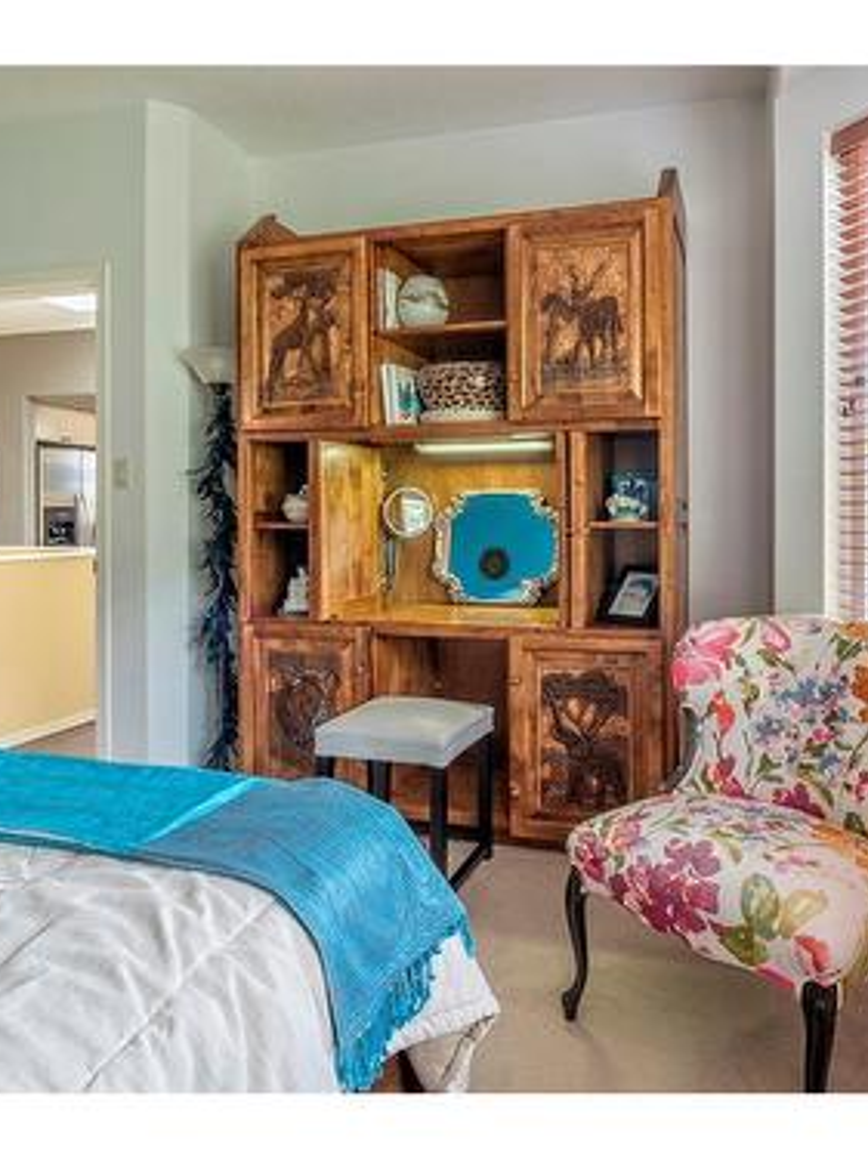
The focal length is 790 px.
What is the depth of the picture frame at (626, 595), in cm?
276.1
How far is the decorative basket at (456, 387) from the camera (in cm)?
274.8
